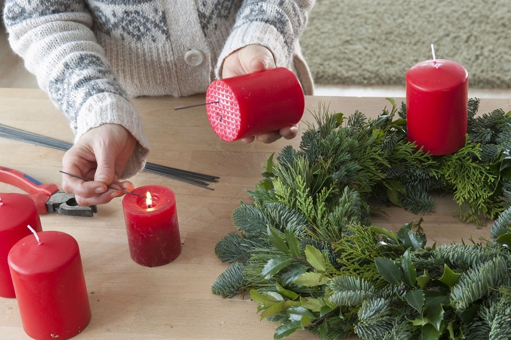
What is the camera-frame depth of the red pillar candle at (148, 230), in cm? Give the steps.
Edges: (146, 185), (157, 266)
Actual size parallel to the image plane ~ 11.4 cm
Size in the image = sqrt((157 - 146)**2 + (266 - 185)**2) = 82 px
Focal length ~ 570 px
Depth = focal length * actual size / size in the image = 570 * 11.4 / 82 = 79.2 cm
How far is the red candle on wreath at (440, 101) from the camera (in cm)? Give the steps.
Edges: (437, 59), (437, 155)
Actual size parallel to the image plane ~ 14.0 cm
Size in the image = 155 - 59 = 96 px
Depth = focal length * actual size / size in the image = 570 * 14.0 / 96 = 83.1 cm
